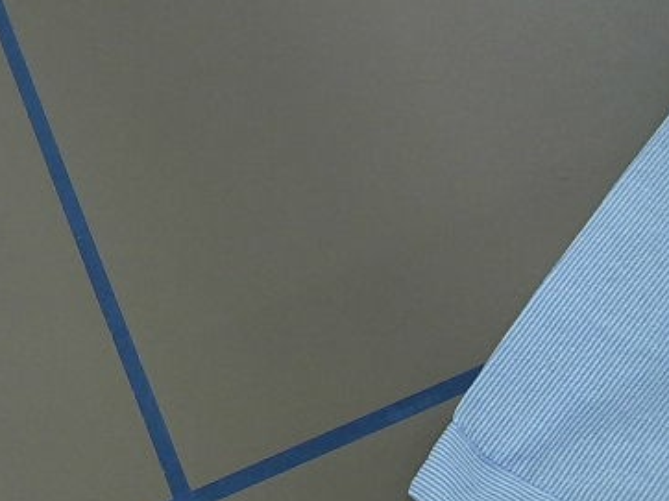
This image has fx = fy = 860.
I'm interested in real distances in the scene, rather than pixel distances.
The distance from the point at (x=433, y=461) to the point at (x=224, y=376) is 119 mm.
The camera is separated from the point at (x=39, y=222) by 493 mm.
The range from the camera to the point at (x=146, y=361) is 464 mm.
